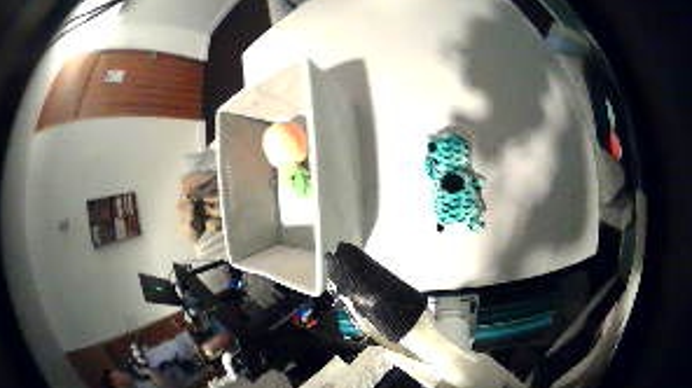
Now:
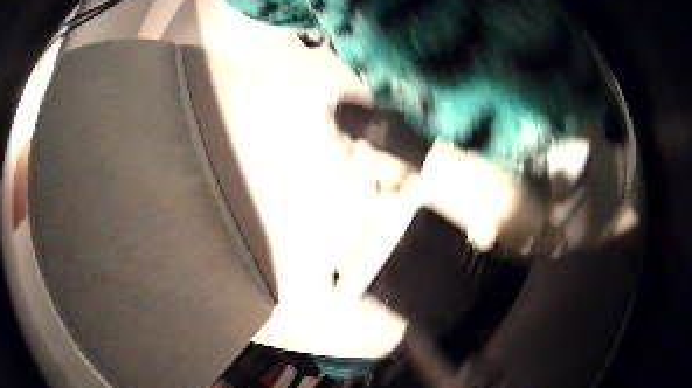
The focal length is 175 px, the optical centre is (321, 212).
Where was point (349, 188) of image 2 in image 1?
[419, 207]
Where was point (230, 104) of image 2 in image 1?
[383, 158]
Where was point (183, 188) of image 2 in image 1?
[355, 184]
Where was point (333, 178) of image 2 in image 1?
[415, 202]
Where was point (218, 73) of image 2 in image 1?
[380, 140]
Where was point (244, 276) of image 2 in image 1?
[359, 230]
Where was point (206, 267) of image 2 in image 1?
[354, 219]
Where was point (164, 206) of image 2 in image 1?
[351, 189]
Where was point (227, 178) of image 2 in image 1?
[367, 186]
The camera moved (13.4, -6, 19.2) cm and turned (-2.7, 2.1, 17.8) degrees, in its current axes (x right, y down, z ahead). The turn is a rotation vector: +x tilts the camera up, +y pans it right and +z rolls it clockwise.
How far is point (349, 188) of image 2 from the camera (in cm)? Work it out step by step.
In image 1: (419, 207)
Lens distortion: too large to triangulate
Depth by eye ≈ 9.5 cm
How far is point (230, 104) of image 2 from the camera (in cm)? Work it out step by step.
In image 1: (383, 158)
Lens distortion: too large to triangulate
Depth by eye ≈ 11.0 cm
